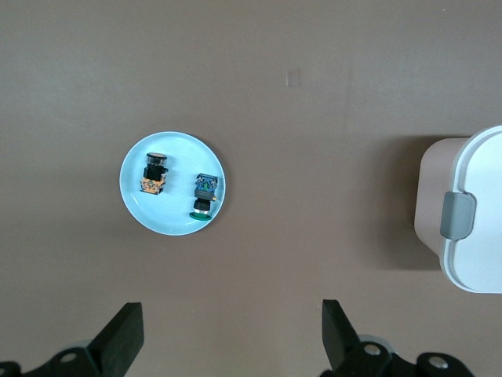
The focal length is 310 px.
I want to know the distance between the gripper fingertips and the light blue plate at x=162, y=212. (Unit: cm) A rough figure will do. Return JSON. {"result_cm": 42}
